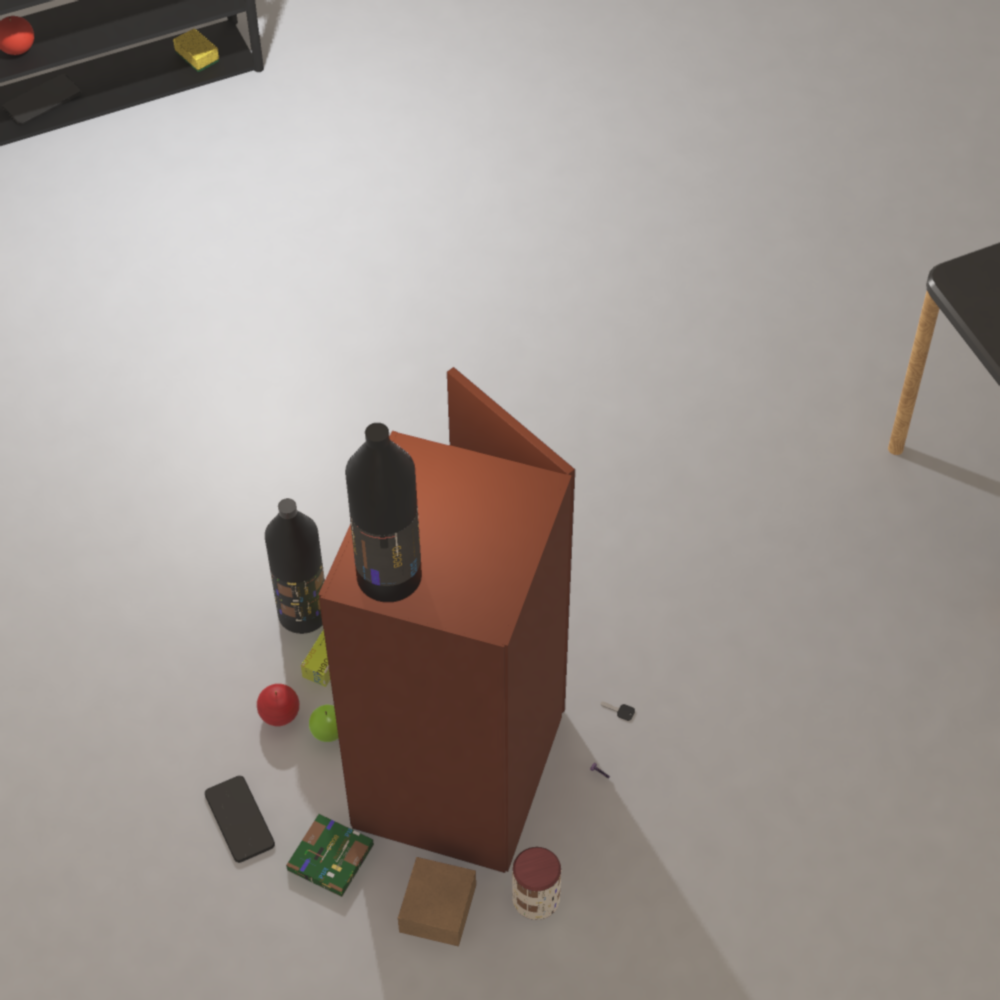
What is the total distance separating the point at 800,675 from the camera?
3.400m

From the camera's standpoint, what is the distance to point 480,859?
3176 mm

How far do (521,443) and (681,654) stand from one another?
70.6 cm

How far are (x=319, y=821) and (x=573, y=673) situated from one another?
0.501 metres

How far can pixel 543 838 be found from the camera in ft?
10.575

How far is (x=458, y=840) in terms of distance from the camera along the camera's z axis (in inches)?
123.91

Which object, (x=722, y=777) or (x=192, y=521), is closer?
(x=722, y=777)

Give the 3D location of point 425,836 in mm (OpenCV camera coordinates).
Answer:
(-117, 527, 3173)

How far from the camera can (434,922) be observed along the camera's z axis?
308.1cm

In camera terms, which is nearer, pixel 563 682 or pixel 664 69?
pixel 563 682

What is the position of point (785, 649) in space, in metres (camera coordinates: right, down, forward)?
(0.484, 0.253, 3.430)

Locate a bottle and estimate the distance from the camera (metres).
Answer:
(295, 568), 3.294 metres

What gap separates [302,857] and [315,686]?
325 mm

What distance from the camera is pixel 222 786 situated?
327.1 centimetres

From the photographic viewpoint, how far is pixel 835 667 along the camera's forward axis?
3.409m

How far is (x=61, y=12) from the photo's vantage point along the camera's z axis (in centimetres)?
414.2

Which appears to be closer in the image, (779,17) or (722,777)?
(722,777)

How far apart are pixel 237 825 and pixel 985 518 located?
1415mm
